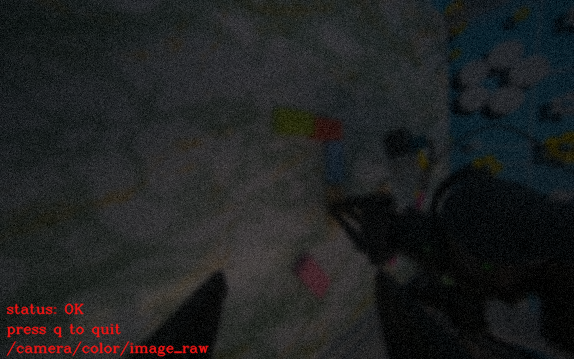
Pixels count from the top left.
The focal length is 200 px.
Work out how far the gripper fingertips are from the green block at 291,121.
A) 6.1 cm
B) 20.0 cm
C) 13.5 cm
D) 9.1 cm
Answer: B
